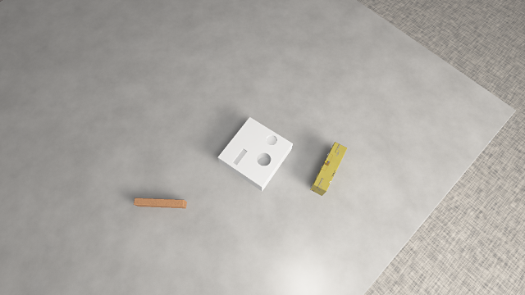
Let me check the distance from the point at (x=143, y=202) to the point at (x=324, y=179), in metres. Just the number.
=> 0.33
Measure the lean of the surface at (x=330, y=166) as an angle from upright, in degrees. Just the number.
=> 90
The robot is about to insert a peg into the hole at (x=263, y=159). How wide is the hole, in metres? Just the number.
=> 0.03
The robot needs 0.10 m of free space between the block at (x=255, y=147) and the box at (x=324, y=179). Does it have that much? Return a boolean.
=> false
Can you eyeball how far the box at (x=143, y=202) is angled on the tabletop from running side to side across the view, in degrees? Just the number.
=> 2
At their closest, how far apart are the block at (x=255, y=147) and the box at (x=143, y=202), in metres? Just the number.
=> 0.10
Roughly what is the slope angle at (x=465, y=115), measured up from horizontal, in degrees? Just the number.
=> 0
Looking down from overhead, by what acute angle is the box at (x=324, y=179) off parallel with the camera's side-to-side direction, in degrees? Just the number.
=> 61
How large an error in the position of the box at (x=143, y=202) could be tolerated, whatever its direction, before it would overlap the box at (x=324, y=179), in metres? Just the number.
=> 0.23
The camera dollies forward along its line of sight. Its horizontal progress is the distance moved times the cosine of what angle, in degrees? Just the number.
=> 68
